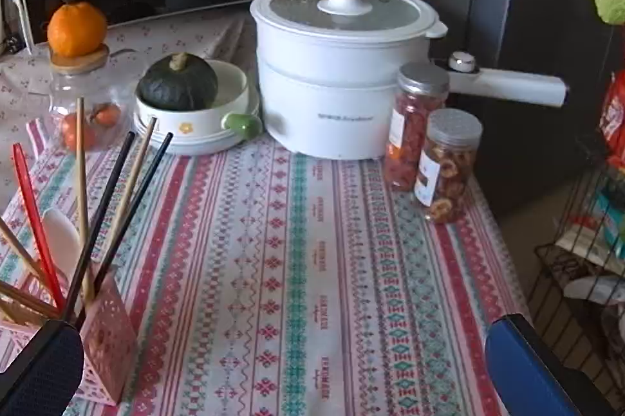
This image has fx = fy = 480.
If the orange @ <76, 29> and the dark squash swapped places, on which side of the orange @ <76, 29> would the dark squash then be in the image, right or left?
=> left
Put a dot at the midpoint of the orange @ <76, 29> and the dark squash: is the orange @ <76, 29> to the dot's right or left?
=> left
